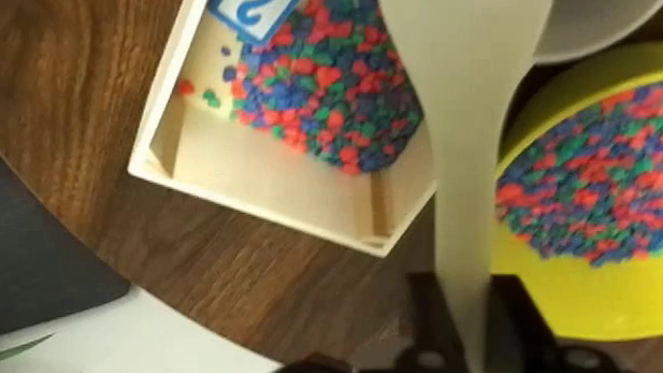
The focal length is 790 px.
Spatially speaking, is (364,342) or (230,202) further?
(364,342)

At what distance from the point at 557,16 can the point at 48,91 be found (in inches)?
9.92

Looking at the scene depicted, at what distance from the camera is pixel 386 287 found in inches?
20.06

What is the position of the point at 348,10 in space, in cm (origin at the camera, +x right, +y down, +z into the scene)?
(0.8, -8.0, 36.4)

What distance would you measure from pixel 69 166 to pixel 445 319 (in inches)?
13.15

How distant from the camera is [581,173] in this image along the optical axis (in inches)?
15.98

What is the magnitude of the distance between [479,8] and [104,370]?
3.848 feet

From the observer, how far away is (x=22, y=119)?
1.348 ft

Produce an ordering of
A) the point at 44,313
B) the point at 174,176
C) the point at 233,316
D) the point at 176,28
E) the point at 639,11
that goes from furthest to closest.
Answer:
the point at 44,313 → the point at 233,316 → the point at 174,176 → the point at 176,28 → the point at 639,11

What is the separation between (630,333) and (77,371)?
991 millimetres

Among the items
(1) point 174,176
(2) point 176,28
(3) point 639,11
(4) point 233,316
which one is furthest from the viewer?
(4) point 233,316

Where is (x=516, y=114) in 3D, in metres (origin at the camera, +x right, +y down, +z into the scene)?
(0.093, -0.036, 0.400)

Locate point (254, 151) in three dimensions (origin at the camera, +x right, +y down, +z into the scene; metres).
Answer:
(-0.039, -0.018, 0.400)

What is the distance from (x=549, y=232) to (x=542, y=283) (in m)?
0.028

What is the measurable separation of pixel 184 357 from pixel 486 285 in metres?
1.074

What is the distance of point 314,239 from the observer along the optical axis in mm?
477

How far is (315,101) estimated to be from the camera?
0.393 m

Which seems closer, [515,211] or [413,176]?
[413,176]

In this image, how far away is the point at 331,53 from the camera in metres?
0.379

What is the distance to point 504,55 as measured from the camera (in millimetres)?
148

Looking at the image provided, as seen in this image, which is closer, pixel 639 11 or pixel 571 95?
pixel 639 11

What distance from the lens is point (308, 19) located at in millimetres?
367

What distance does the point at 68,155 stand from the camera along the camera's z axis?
0.427m
